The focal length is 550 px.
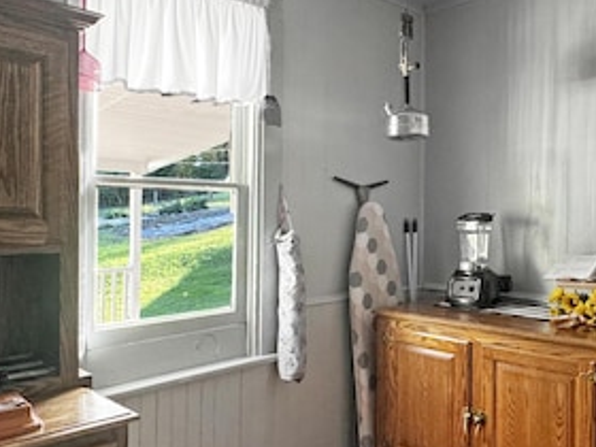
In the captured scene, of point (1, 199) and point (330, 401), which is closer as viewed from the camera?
point (1, 199)

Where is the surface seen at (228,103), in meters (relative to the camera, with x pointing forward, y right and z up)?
(2.29, -0.29, 0.50)

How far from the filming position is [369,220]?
2757mm

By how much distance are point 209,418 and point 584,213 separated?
1.94m

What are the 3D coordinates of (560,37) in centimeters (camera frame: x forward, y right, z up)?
(265, 126, 90)

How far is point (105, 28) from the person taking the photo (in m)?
1.86

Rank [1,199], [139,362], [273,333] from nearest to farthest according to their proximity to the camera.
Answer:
[1,199], [139,362], [273,333]

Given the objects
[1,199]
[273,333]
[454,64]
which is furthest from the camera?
[454,64]

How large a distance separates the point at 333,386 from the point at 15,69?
6.57ft

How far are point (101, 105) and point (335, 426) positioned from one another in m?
1.86

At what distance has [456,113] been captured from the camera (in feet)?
10.0

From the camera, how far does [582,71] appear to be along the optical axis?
8.47 feet

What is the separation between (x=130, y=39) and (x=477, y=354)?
5.95 ft

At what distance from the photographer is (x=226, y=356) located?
232 cm

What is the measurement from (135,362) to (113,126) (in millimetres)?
863

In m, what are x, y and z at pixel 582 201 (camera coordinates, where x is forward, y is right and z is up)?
(2.58, 1.34, 0.10)

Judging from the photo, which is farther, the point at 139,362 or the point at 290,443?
the point at 290,443

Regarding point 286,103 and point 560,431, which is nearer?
point 560,431

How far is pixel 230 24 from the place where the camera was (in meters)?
2.21

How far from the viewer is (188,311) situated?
222 cm

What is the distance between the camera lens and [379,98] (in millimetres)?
2954

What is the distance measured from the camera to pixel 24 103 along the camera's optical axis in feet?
4.65

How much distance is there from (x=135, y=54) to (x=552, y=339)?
1.84m
